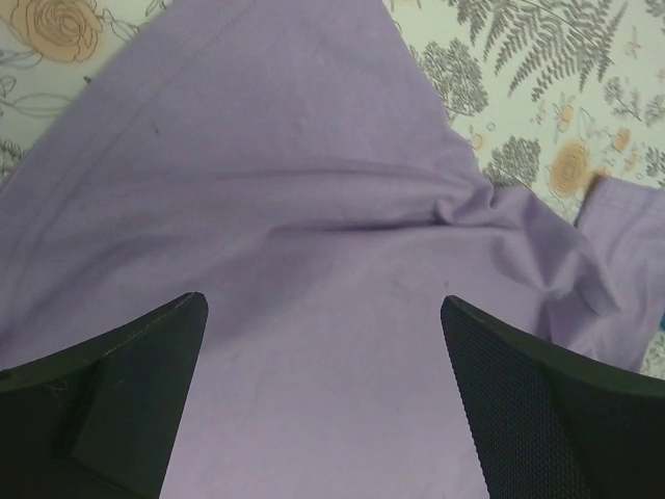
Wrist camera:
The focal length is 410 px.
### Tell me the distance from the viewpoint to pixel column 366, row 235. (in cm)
24.0

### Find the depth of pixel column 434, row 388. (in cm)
31.6

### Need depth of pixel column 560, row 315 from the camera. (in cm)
32.8

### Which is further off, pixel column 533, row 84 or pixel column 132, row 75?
pixel column 533, row 84

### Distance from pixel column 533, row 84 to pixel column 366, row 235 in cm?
14.6

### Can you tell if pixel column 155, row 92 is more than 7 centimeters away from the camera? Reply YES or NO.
YES

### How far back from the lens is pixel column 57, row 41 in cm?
15.2

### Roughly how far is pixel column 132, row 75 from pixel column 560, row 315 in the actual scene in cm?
33.8

